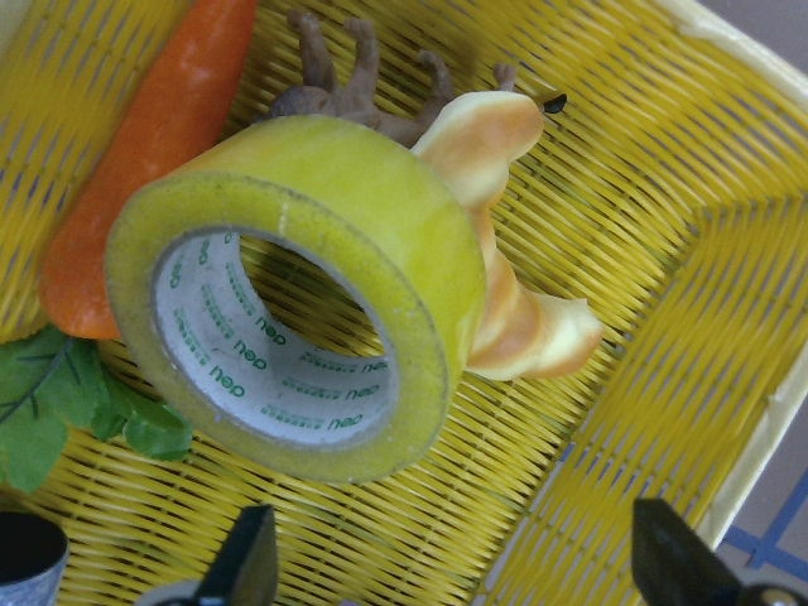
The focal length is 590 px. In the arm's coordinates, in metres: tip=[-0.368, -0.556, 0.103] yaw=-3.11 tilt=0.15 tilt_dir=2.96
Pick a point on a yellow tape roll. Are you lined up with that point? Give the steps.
Yellow tape roll: at (318, 186)
Going straight down, the gripper lands at: (399, 402)
Offset right in the image: about -0.031 m
Offset up in the image: about 0.089 m
Image right, in the arm's axes = (cos(yaw), sin(yaw)) = (cos(-3.11), sin(-3.11)) = (-1.000, -0.032)
Image up, in the arm's axes = (-sin(yaw), cos(yaw)) = (0.032, -1.000)
Move = offset right * image right + offset up * image up = -0.031 * (-1.000, -0.032) + 0.089 * (0.032, -1.000) = (0.034, -0.088) m
New position = tip + move = (-0.368, -0.556) + (0.034, -0.088) = (-0.334, -0.644) m
Distance to move = sqrt(0.034^2 + (-0.088)^2) = 0.094 m
Lined up (within 0.02 m)? 0.094 >= 0.02, so no
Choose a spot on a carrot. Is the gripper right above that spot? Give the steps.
Carrot: at (174, 116)
Going straight down, the gripper lands at: (399, 402)
Offset right in the image: about -0.078 m
Offset up in the image: about 0.117 m
Image right, in the arm's axes = (cos(yaw), sin(yaw)) = (cos(-3.11), sin(-3.11)) = (-1.000, -0.032)
Image up, in the arm's axes = (-sin(yaw), cos(yaw)) = (0.032, -1.000)
Move = offset right * image right + offset up * image up = -0.078 * (-1.000, -0.032) + 0.117 * (0.032, -1.000) = (0.082, -0.115) m
New position = tip + move = (-0.368, -0.556) + (0.082, -0.115) = (-0.286, -0.671) m
Distance to move = sqrt(0.082^2 + (-0.115)^2) = 0.141 m
Lined up (within 0.02 m)? 0.141 >= 0.02, so no
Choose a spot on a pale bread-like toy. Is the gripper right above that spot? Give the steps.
Pale bread-like toy: at (534, 335)
Going straight down, the gripper lands at: (399, 402)
Offset right in the image: about 0.048 m
Offset up in the image: about 0.034 m
Image right, in the arm's axes = (cos(yaw), sin(yaw)) = (cos(-3.11), sin(-3.11)) = (-1.000, -0.032)
Image up, in the arm's axes = (-sin(yaw), cos(yaw)) = (0.032, -1.000)
Move = offset right * image right + offset up * image up = 0.048 * (-1.000, -0.032) + 0.034 * (0.032, -1.000) = (-0.047, -0.036) m
New position = tip + move = (-0.368, -0.556) + (-0.047, -0.036) = (-0.415, -0.592) m
Distance to move = sqrt((-0.047)^2 + (-0.036)^2) = 0.059 m
Lined up (within 0.02 m)? 0.059 >= 0.02, so no
